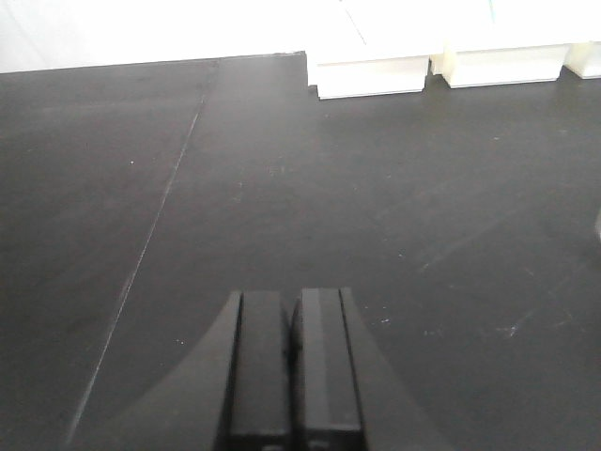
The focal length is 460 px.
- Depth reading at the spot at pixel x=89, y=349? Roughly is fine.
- 11 inches.
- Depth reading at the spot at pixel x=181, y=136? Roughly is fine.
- 21 inches.
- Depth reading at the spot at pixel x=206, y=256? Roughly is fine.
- 14 inches.
